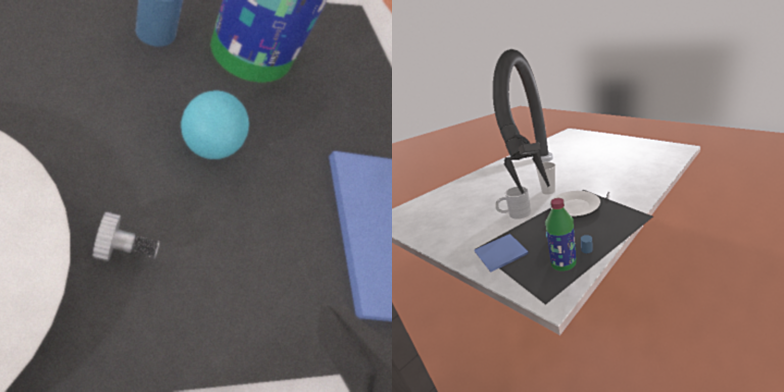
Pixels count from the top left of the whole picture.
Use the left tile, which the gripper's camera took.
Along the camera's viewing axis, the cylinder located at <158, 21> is 27.2 centimeters out.
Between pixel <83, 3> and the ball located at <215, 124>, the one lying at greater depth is pixel <83, 3>.
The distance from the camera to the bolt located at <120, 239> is 19.7 centimeters.
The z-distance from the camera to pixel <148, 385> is 18.3 centimeters.
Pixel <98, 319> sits 19.2 centimeters from the camera.
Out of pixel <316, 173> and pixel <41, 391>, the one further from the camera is pixel <316, 173>.
